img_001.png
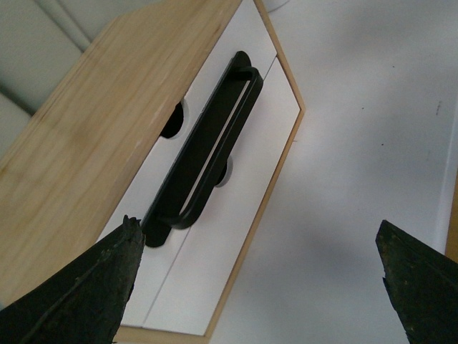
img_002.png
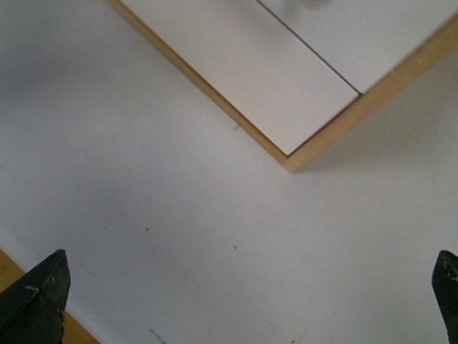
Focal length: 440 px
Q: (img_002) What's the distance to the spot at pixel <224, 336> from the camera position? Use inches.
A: Approximately 12.1 inches
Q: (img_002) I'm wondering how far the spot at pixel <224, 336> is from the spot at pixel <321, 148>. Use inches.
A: Approximately 5.8 inches
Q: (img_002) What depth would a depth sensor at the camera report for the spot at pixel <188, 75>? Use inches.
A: Approximately 14.3 inches
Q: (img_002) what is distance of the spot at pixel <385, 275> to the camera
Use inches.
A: Approximately 14.3 inches
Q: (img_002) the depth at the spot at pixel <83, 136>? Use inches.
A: Approximately 12.8 inches
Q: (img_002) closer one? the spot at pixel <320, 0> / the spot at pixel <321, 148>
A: The spot at pixel <320, 0>
